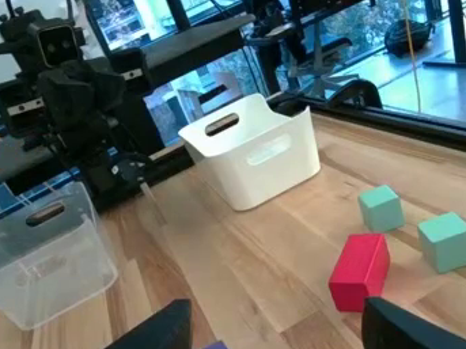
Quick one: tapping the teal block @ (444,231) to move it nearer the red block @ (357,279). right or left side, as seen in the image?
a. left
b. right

b. right

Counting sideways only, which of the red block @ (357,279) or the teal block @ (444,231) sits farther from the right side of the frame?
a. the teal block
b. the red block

b. the red block

